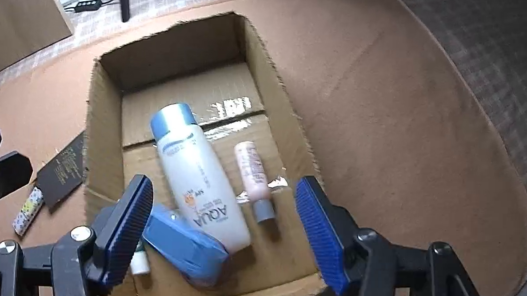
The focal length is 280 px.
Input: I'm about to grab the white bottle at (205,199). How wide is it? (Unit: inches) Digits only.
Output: 1.8
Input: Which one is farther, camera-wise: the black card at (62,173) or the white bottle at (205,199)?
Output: black card
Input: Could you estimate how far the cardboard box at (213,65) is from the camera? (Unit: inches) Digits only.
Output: 12.7
